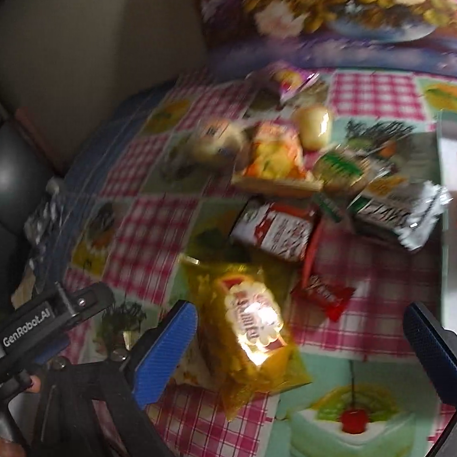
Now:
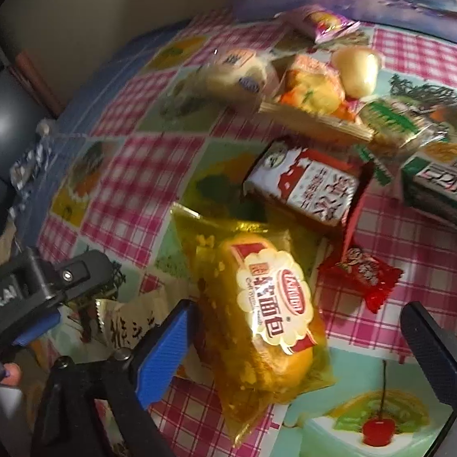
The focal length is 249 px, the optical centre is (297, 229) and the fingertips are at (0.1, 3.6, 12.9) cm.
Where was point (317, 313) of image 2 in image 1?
[288, 325]
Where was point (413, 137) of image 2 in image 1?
[358, 179]
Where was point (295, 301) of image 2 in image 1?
[268, 315]
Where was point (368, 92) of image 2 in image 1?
[324, 144]
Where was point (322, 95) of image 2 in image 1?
[277, 162]
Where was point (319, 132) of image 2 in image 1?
[280, 190]
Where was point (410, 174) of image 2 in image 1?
[353, 212]
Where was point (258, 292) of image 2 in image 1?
[239, 310]
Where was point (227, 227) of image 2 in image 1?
[218, 268]
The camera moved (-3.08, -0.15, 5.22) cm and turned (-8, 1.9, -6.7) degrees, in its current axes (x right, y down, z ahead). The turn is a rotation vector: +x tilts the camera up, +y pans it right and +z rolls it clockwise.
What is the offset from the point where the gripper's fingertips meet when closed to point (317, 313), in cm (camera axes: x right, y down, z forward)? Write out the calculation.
Match in image 1: (288, 325)
Lens distortion: too large to triangulate
Estimated depth ≈ 13.1 cm
Right of the camera ≈ 1.1 cm
Down from the camera ≈ 4.7 cm
Offset = (right, down, depth) - fingertips = (1.1, 4.7, 13.1) - (0.1, 3.6, 12.9) = (1.0, 1.1, 0.2) cm
Between the fingers? maybe
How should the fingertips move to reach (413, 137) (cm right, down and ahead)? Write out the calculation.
Match in image 1: (358, 179)
Lens distortion: too large to triangulate
Estimated depth ≈ 16.0 cm
Right of the camera ≈ 8.5 cm
Down from the camera ≈ -6.8 cm
Offset = (right, down, depth) - fingertips = (8.5, -6.8, 16.0) - (0.1, 3.6, 12.9) = (8.4, -10.4, 3.1) cm
Between the fingers? no
